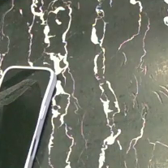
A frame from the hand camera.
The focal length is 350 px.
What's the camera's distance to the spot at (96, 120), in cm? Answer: About 41.9 centimeters.
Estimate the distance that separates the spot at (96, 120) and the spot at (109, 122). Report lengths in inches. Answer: Approximately 0.7 inches.
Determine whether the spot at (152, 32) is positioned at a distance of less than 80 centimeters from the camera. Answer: Yes.
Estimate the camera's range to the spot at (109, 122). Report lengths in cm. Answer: 41.1 centimeters.
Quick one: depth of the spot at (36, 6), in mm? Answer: Close to 527 millimeters.
